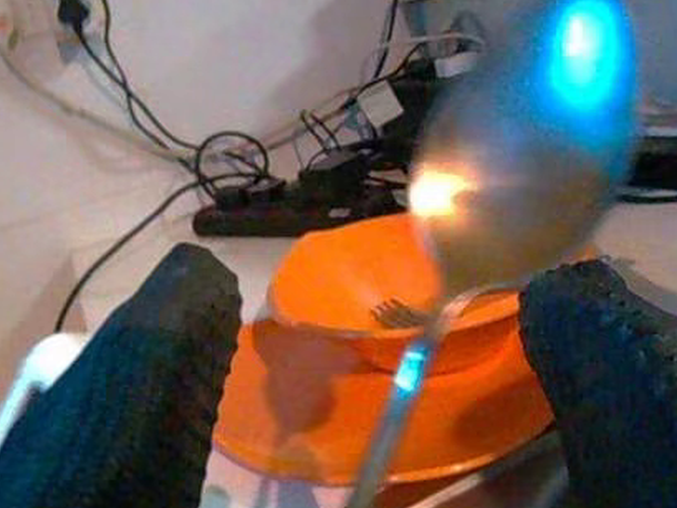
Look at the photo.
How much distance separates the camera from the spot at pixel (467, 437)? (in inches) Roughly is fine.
About 13 in.

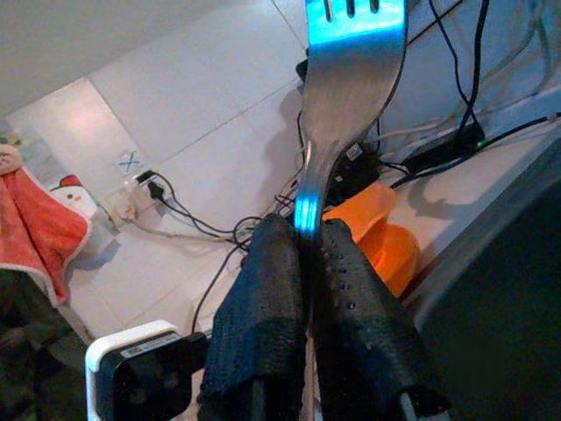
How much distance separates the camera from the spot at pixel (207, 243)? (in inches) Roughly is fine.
About 36 in.

